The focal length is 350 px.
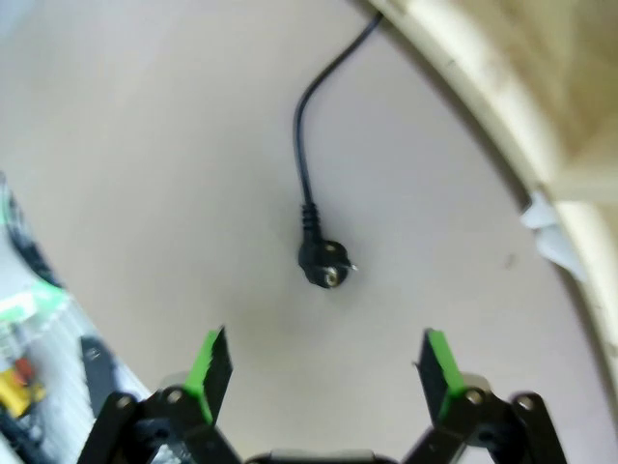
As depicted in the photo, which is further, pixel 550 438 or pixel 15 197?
pixel 15 197

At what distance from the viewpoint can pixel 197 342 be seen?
301 mm

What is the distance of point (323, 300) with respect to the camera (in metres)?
0.299

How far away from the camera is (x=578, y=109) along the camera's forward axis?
0.221 metres

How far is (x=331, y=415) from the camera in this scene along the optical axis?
0.307 m

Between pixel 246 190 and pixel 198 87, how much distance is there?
4.18 inches

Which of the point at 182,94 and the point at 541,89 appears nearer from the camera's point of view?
the point at 541,89

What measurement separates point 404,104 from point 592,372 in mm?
388

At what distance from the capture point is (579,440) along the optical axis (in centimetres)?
31.7

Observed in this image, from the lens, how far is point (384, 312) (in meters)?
0.300

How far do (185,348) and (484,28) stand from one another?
0.374 m

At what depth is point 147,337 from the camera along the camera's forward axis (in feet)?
0.985

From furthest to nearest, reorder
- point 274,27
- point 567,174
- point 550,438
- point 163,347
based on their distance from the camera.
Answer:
1. point 163,347
2. point 274,27
3. point 567,174
4. point 550,438

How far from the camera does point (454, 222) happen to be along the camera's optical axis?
29.4 centimetres

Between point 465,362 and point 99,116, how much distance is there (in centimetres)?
43.0

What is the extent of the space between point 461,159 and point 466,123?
36mm

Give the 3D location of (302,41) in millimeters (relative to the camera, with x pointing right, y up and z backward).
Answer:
(-6, 179, -281)

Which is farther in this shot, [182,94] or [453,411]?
[182,94]

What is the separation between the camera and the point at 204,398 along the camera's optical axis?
0.097 m

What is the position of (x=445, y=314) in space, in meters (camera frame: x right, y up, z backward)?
(0.124, -0.068, -0.300)

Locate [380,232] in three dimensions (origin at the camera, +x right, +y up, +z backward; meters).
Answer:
(0.061, 0.007, -0.294)

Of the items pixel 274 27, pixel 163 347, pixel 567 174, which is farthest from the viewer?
pixel 163 347

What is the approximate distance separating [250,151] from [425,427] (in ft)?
1.038
